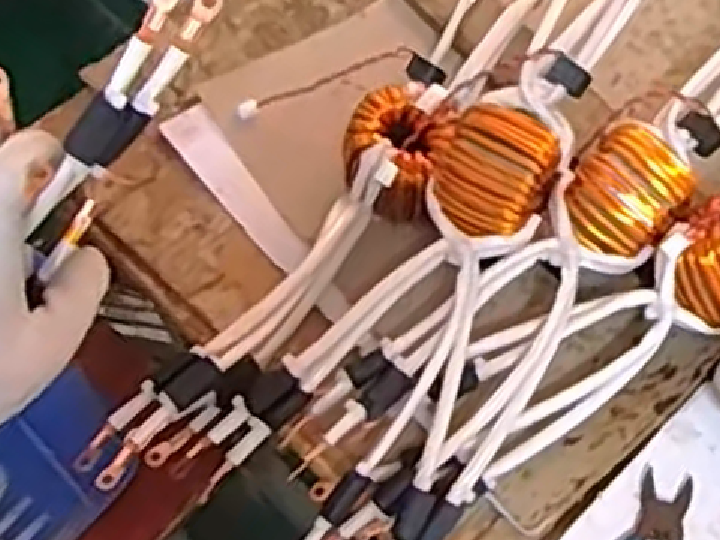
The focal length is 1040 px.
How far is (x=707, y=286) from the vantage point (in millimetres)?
589

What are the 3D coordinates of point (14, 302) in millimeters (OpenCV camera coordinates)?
(-159, 16, 496)

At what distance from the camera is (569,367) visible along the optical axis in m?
0.650

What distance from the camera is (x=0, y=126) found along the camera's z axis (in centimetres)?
49.9

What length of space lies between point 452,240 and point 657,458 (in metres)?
0.174

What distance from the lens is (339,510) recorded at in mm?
576

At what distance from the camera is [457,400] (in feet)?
1.998

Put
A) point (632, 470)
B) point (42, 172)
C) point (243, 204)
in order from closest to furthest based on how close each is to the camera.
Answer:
point (42, 172)
point (632, 470)
point (243, 204)

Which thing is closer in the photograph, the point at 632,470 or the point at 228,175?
the point at 632,470

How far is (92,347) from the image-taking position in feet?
2.572

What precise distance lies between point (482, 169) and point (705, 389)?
7.32 inches

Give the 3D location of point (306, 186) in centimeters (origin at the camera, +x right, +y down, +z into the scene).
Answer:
(-3.8, -5.9, 75.3)

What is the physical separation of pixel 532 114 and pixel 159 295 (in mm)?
272

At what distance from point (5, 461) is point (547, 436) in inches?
12.21

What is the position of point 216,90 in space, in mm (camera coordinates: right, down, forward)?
(-104, -131, 788)

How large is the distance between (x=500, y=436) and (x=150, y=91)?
0.265m

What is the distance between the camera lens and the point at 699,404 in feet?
1.946

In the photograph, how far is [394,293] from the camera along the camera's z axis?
0.616m

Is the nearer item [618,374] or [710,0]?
[618,374]

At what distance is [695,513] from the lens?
1.835 feet

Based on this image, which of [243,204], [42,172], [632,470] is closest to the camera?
[42,172]

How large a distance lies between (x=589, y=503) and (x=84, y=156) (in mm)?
325
